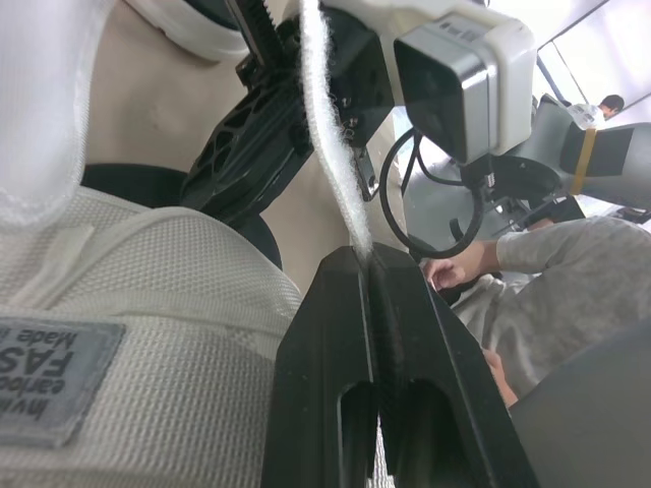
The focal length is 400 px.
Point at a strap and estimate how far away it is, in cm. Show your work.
Pixel: (591, 134)
Edge pixels: (575, 194), (592, 128)
Size in the image = √((592 − 575)² + (194 − 128)²) = 68 px
Physical size ≈ 4.7 cm
Distance from the camera = focal length × physical size / size in the image = 400 × 4.7 / 68 = 27.6 cm
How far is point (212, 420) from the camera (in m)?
0.07
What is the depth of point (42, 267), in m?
0.09
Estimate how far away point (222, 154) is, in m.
0.14
